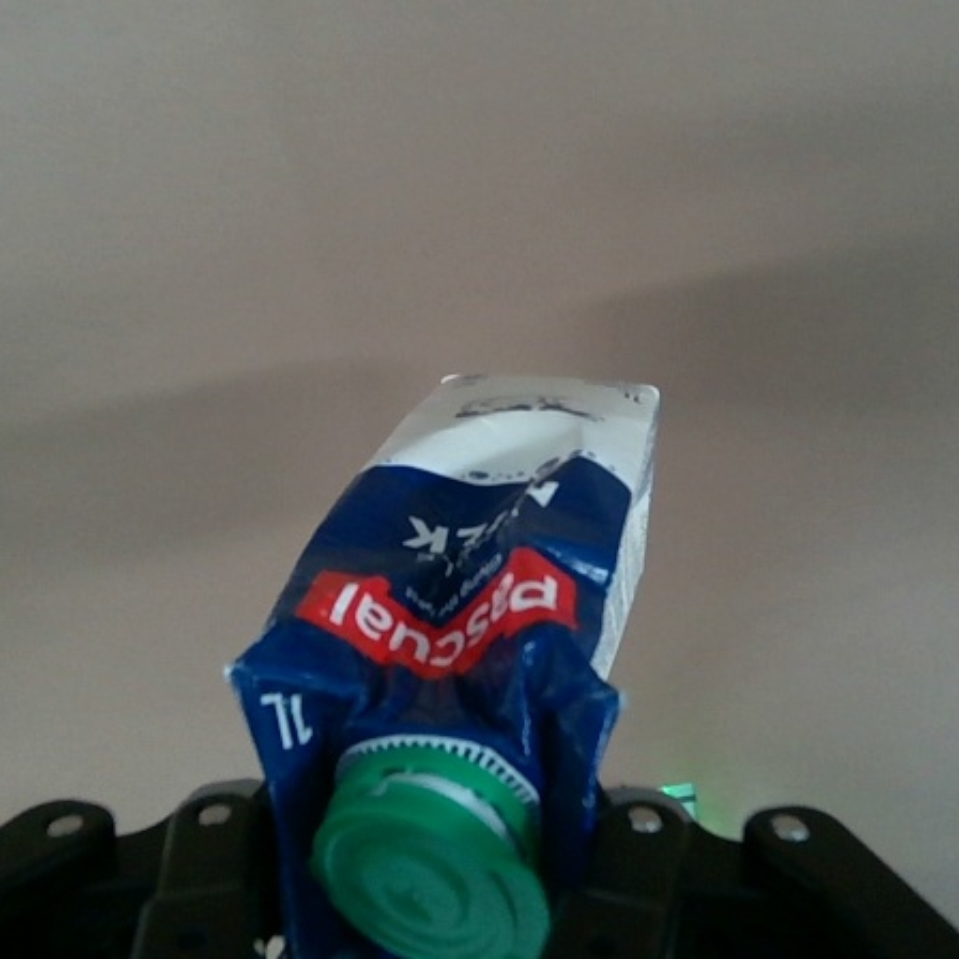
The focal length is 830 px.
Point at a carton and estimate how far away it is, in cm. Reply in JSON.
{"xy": [482, 576], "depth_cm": 13.8}
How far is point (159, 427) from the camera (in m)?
0.49
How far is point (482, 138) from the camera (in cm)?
42.6
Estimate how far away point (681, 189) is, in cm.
44.4
